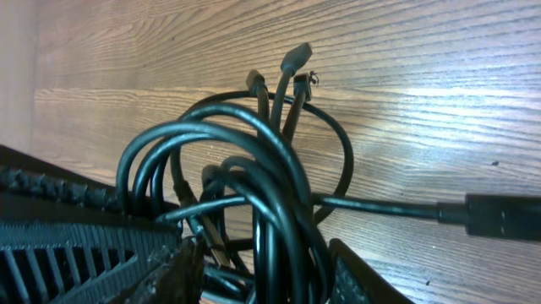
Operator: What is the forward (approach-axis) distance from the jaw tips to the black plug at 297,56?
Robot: About 0.095 meters along the axis.
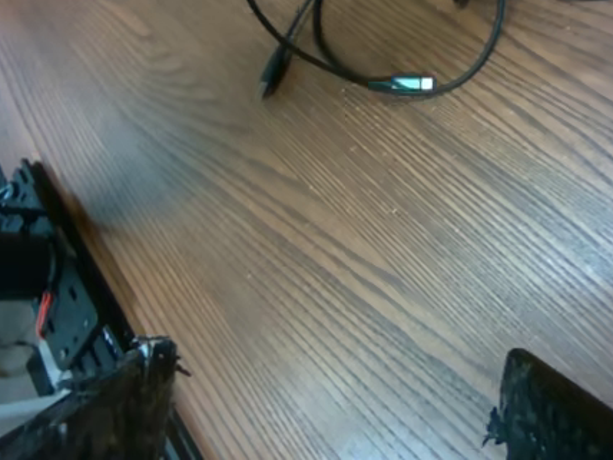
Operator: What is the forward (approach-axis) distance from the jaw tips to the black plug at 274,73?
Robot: About 0.303 meters along the axis.
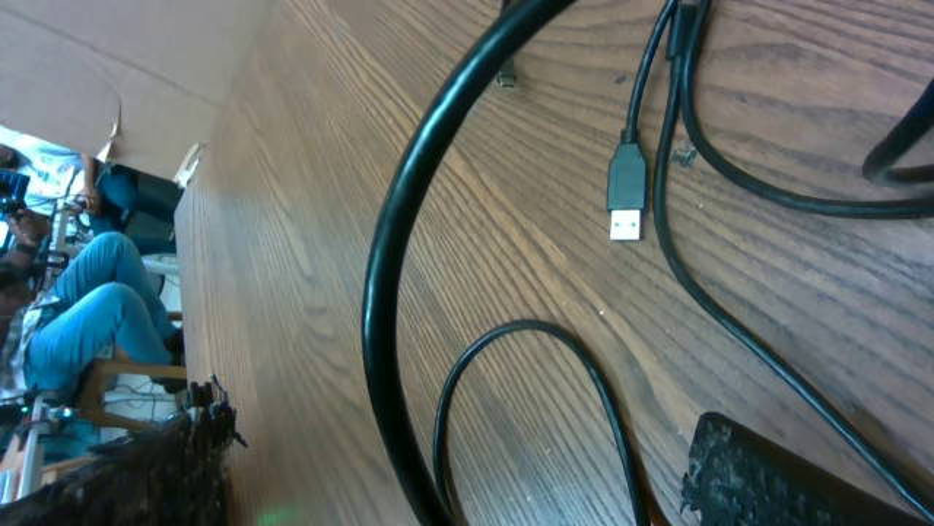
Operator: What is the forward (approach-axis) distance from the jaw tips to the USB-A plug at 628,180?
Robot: About 0.127 meters along the axis.
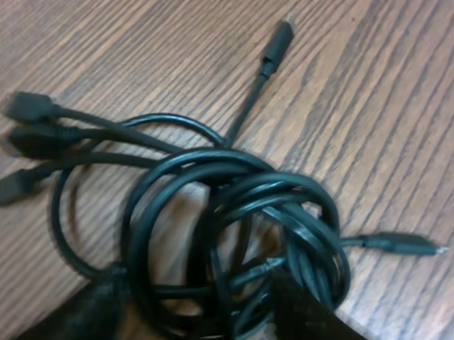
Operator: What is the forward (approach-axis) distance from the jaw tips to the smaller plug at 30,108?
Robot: About 0.075 meters along the axis.
